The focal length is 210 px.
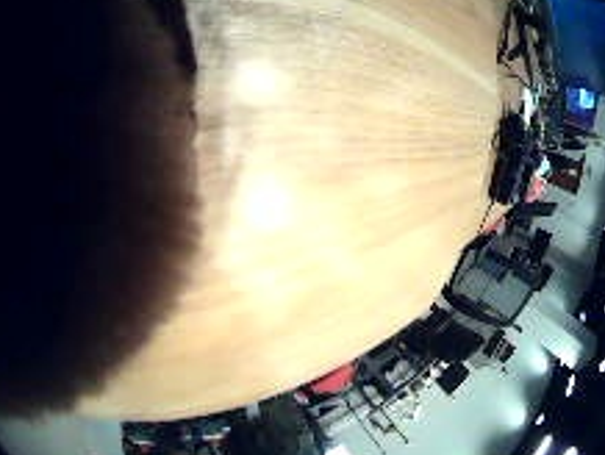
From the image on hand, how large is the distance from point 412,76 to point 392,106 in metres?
0.03

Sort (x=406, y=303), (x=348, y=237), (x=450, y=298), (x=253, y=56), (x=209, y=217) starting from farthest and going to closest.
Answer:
(x=450, y=298)
(x=406, y=303)
(x=348, y=237)
(x=209, y=217)
(x=253, y=56)

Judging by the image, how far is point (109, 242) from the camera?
0.211 ft

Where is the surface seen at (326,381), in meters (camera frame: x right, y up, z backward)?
(0.160, -1.022, -1.217)

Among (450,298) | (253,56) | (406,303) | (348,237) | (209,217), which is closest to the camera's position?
(253,56)

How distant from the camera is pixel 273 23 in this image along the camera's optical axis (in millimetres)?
53

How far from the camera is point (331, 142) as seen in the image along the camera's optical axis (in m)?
0.09

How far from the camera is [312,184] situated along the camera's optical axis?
95mm

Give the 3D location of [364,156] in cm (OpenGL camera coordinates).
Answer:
(3.3, 3.6, -10.1)

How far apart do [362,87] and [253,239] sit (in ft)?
0.29

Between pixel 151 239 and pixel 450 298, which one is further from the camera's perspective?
pixel 450 298

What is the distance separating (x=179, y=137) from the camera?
0.198ft

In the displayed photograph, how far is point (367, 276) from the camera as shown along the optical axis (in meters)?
0.16

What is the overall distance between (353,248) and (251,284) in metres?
0.07

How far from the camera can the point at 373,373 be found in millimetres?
2484

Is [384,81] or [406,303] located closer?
[384,81]

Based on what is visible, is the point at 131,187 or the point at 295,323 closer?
the point at 131,187

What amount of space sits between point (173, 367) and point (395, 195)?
19.0 centimetres

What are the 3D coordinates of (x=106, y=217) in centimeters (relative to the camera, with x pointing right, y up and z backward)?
(-7.4, 0.1, -6.0)

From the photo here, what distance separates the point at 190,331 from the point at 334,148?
0.410 ft

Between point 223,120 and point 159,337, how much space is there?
0.12 meters

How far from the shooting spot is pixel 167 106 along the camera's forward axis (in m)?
0.05

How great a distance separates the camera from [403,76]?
0.09m
